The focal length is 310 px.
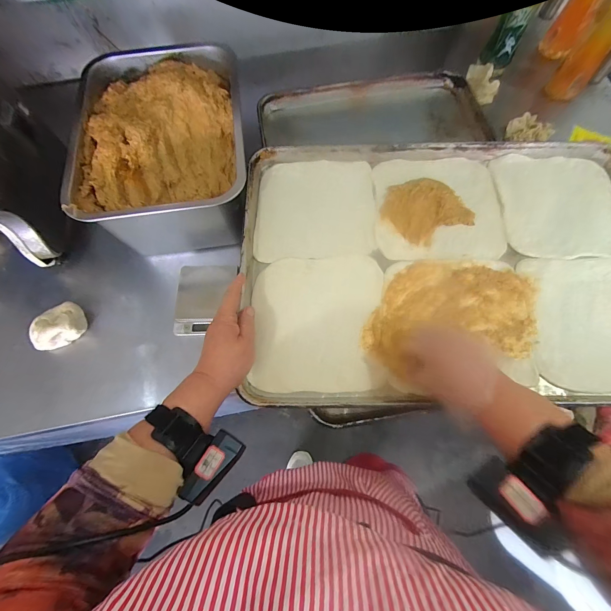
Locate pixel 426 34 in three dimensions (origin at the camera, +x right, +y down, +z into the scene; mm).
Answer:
(320, -719, 812)

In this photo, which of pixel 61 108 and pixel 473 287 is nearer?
pixel 473 287

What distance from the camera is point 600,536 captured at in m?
0.213

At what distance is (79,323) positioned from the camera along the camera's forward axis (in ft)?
1.684

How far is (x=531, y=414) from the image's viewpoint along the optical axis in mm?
263

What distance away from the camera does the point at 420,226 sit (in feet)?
1.510

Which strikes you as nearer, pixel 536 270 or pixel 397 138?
pixel 536 270

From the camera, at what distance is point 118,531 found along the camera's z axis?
0.256 m

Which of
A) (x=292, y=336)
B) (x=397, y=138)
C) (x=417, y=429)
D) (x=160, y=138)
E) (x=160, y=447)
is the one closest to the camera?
(x=160, y=447)

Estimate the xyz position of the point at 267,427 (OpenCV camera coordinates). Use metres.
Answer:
(-0.148, 0.479, 1.207)

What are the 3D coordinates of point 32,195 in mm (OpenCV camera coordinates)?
(-456, -184, 512)

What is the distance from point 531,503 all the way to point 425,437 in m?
1.030

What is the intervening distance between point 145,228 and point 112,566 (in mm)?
434

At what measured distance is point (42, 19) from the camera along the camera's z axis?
2.076 ft

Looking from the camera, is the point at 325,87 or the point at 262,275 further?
the point at 325,87

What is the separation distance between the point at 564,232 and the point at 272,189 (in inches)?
17.77

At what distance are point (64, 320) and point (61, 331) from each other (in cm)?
1.8

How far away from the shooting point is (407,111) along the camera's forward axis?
562mm

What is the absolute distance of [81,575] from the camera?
0.236 m

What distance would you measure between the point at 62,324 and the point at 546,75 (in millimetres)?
1156

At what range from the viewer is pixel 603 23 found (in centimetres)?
56.2

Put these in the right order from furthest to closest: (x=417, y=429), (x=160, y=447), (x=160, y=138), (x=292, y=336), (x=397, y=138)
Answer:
(x=417, y=429) > (x=397, y=138) > (x=160, y=138) > (x=292, y=336) > (x=160, y=447)

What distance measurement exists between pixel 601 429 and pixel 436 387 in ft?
3.742
